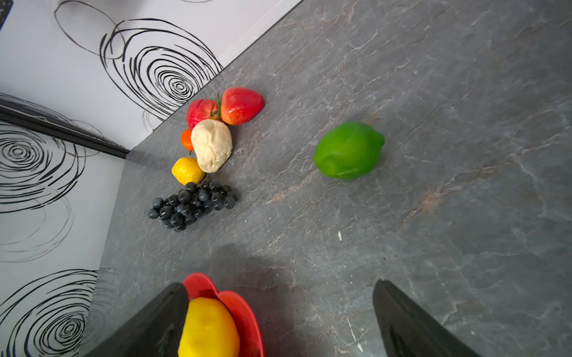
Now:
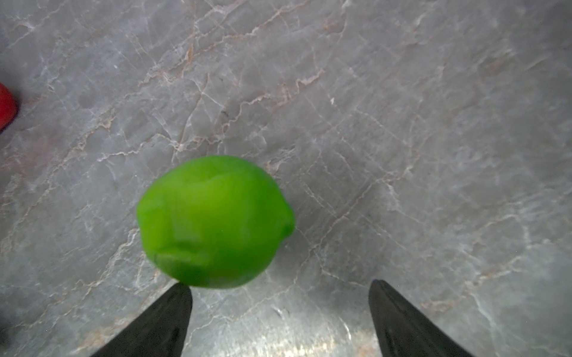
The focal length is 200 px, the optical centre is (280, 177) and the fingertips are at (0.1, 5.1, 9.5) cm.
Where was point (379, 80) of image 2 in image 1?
[446, 56]
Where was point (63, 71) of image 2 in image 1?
[284, 88]
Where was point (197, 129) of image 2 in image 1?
[340, 99]
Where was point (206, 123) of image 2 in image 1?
[345, 95]
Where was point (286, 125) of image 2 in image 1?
[388, 88]
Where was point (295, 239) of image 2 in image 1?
[388, 141]
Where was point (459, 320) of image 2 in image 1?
[505, 177]
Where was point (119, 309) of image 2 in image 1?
[291, 182]
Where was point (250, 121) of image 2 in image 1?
[368, 90]
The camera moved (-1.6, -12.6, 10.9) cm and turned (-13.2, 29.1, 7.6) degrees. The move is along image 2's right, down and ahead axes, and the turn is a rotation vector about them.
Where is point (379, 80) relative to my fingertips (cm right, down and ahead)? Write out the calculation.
In image 1: (446, 56)
Lens distortion: small, but non-square pixels can throw off triangulation
Estimated depth ≈ 10.8 cm
Right of the camera ≈ 5.4 cm
Down from the camera ≈ -4.9 cm
Offset = (right, down, depth) − fingertips = (5.4, -4.9, 10.8) − (0.1, 5.1, 9.5) = (5.3, -10.0, 1.3) cm
Would closing now pinch that exact spot? no
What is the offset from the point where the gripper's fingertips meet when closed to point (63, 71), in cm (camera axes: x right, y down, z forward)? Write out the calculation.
In image 1: (284, 88)
Lens distortion: small
Corrected for the turn = (284, 88) rotated by (13.2, -29.1, -7.6) degrees = (144, 11)
Parallax in x = 144 − 63 = 81 px
Pixels from centre = 144 − 280 = -136 px
Depth = (focal length × move right − pixels from centre × move ahead) ÷ parallax = (200 × (-1.6) − (-136) × 10.9) ÷ 81 = (-320 − (-1482.4)) ÷ 81 = 1162.4 ÷ 81 = 14.4 cm
Right of the camera ≈ -15.6 cm
Down from the camera ≈ -7.1 cm
Offset = (right, down, depth) − fingertips = (-15.6, -7.1, 14.4) − (0.1, 5.1, 9.5) = (-15.7, -12.2, 4.9) cm
Would closing now pinch that exact spot? no
